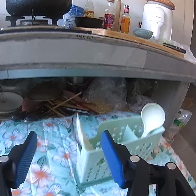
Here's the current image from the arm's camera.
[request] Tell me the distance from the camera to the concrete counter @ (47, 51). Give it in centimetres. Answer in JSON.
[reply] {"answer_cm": 25.2}
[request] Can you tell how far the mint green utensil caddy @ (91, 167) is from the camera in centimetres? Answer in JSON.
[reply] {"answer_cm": 21.9}
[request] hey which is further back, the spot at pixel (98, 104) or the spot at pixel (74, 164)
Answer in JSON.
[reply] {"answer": "spot at pixel (98, 104)"}
